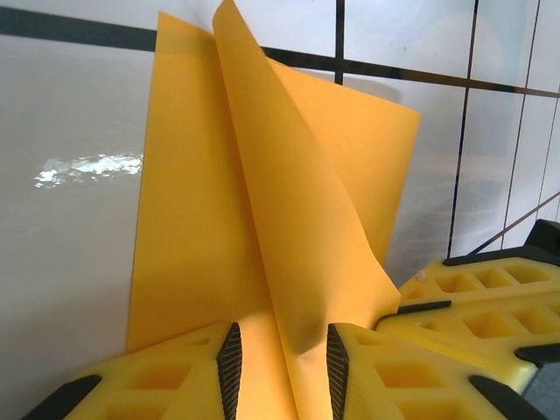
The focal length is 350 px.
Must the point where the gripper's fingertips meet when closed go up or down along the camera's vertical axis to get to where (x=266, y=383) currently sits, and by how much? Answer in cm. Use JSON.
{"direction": "down", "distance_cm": 1.9}

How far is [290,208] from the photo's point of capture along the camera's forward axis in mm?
87

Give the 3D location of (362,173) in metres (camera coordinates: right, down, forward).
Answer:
(0.030, -0.013, 0.122)

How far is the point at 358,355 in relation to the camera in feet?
0.23

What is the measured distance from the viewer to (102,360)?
0.236ft

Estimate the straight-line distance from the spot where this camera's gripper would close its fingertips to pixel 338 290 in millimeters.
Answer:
20

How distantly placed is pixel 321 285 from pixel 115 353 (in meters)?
0.05

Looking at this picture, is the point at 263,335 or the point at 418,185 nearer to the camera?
the point at 263,335

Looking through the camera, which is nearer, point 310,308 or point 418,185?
point 310,308

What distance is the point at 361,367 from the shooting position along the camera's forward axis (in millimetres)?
66

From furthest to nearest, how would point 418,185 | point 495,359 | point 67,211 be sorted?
point 418,185, point 495,359, point 67,211

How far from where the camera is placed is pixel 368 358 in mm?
69

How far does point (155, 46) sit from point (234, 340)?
68mm

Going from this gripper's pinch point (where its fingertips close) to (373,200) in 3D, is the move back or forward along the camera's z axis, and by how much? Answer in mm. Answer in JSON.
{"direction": "forward", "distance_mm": 36}

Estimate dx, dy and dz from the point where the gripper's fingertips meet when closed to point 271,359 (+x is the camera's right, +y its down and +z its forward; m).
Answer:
(-0.003, 0.011, 0.013)

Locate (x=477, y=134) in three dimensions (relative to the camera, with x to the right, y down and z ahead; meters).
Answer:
(0.109, -0.042, 0.188)

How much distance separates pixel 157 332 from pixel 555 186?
0.43 m

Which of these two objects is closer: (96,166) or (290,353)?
(96,166)

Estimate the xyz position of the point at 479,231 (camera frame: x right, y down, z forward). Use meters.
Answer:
(0.130, 0.012, 0.221)

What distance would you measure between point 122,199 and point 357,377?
0.06 m

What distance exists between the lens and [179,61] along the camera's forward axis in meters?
0.07

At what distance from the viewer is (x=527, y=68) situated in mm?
226

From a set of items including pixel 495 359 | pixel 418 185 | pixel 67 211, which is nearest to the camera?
pixel 67 211

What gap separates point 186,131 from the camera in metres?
0.07

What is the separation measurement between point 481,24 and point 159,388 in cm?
20.1

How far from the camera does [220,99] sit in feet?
0.26

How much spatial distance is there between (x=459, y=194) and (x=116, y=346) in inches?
7.00
